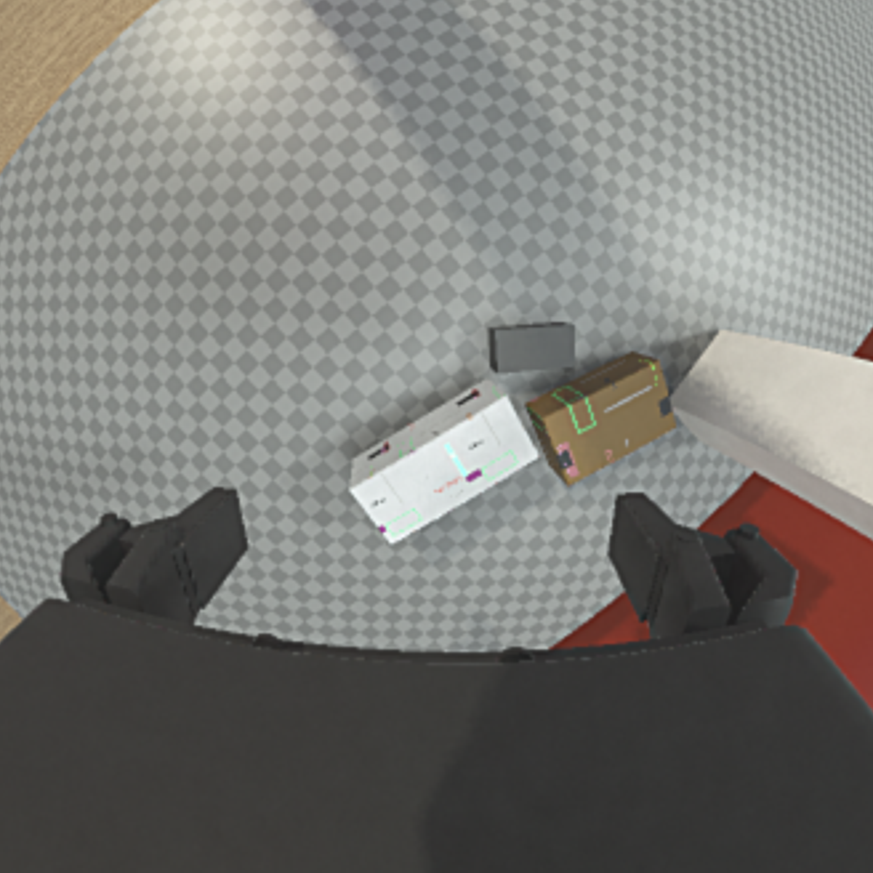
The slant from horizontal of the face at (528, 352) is 0 deg.
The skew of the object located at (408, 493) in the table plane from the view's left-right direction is 31 deg.
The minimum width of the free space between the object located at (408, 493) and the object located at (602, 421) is 1.1 cm.
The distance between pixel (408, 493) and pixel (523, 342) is 10.5 cm.
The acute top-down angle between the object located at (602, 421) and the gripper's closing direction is 24 deg.
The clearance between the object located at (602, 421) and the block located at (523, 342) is 1.4 cm.
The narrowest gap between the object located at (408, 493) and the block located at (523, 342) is 0.6 cm.
